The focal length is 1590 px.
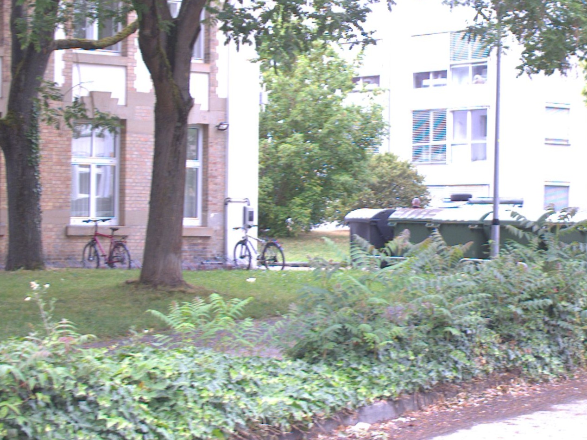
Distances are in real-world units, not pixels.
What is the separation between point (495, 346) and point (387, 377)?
5.22 feet

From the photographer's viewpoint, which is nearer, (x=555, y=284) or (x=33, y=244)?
(x=555, y=284)

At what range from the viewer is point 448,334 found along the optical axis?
38.4 feet

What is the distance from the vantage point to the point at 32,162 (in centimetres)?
2671

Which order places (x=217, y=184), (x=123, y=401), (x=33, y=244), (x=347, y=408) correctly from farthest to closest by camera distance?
(x=217, y=184) → (x=33, y=244) → (x=347, y=408) → (x=123, y=401)

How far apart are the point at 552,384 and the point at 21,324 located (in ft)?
20.0

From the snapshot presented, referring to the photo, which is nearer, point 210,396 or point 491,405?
point 210,396

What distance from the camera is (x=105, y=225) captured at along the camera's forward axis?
1346 inches

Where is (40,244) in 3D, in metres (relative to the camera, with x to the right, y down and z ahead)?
(-4.23, 0.41, 26.63)

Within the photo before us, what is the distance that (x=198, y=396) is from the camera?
324 inches

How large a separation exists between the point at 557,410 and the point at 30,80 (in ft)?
55.9

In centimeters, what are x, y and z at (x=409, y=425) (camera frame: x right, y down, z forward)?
(75, 132, 1024)

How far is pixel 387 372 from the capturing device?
1070 cm

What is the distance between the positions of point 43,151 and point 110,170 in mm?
7676

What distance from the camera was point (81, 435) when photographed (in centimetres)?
734

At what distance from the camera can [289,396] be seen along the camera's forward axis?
30.8 ft

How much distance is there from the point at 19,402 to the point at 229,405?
1489 millimetres

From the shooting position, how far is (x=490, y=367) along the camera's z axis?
11.9 m

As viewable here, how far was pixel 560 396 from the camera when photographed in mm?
12385

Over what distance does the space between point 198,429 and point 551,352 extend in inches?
218

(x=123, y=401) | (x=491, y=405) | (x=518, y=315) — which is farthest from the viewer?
(x=518, y=315)

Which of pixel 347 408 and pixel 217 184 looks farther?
pixel 217 184

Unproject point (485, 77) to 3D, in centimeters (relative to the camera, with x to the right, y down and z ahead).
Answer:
(766, -567, 6312)
